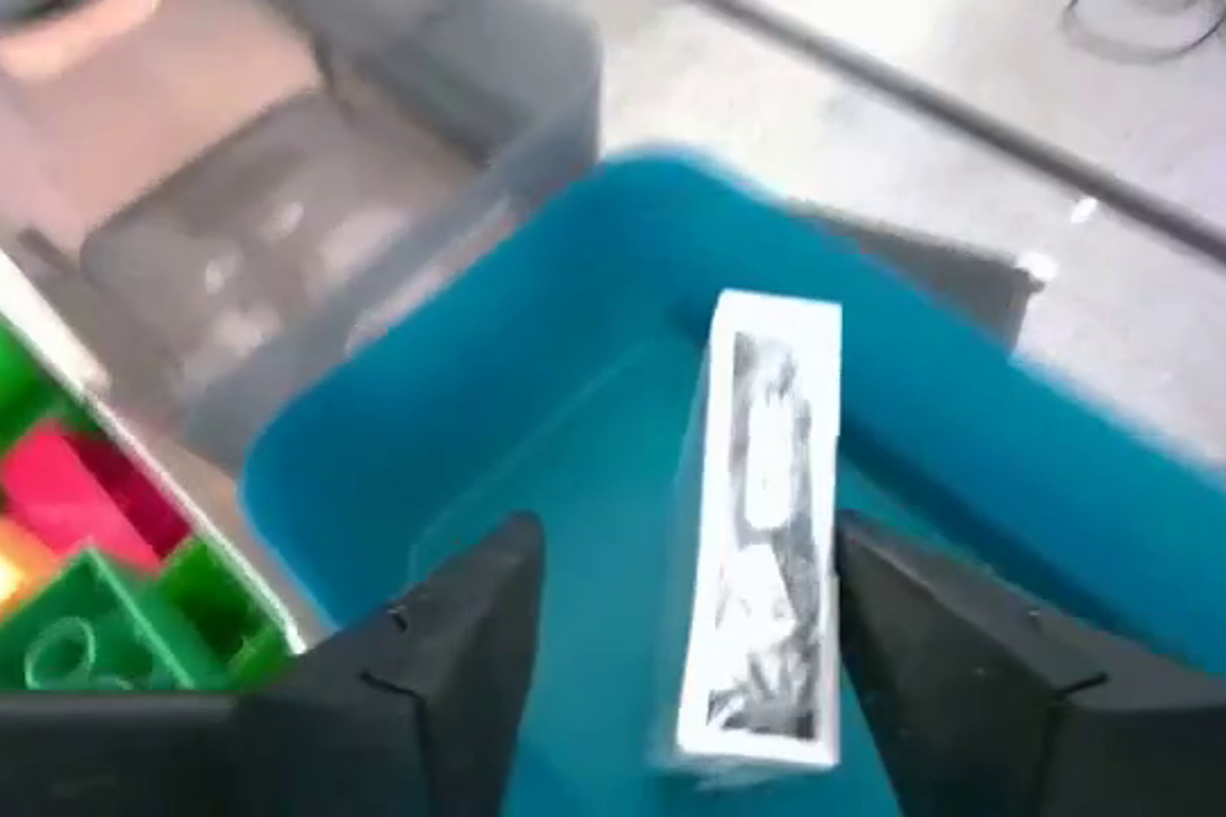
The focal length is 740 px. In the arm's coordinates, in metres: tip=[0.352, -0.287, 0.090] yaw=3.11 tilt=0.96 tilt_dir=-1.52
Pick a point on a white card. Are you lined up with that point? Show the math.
White card: at (759, 534)
Going straight down, the gripper lands at: (681, 540)
Error right in the image ≈ 0.010 m
Error up in the image ≈ -0.005 m
Image right, in the arm's axes = (cos(yaw), sin(yaw)) = (cos(3.11), sin(3.11)) = (-1.000, 0.032)
Image up, in the arm's axes = (-sin(yaw), cos(yaw)) = (-0.032, -1.000)
Move = error right * image right + error up * image up = 0.010 * (-1.000, 0.032) + (-0.005) * (-0.032, -1.000) = (-0.010, 0.005) m
New position = tip + move = (0.352, -0.287) + (-0.010, 0.005) = (0.342, -0.282) m
Distance to move = sqrt((-0.010)^2 + 0.005^2) = 0.011 m
Lined up (within 0.02 m)? 0.011 < 0.02, so yes
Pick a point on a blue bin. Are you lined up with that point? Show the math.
Blue bin: at (1015, 548)
Going straight down, the gripper lands at: (681, 540)
Error right in the image ≈ 0.075 m
Error up in the image ≈ 0.023 m
Image right, in the arm's axes = (cos(yaw), sin(yaw)) = (cos(3.11), sin(3.11)) = (-1.000, 0.032)
Image up, in the arm's axes = (-sin(yaw), cos(yaw)) = (-0.032, -1.000)
Move = error right * image right + error up * image up = 0.075 * (-1.000, 0.032) + 0.023 * (-0.032, -1.000) = (-0.076, -0.021) m
New position = tip + move = (0.352, -0.287) + (-0.076, -0.021) = (0.276, -0.308) m
Distance to move = sqrt((-0.076)^2 + (-0.021)^2) = 0.079 m
Lined up (within 0.02 m)? 0.079 >= 0.02, so no
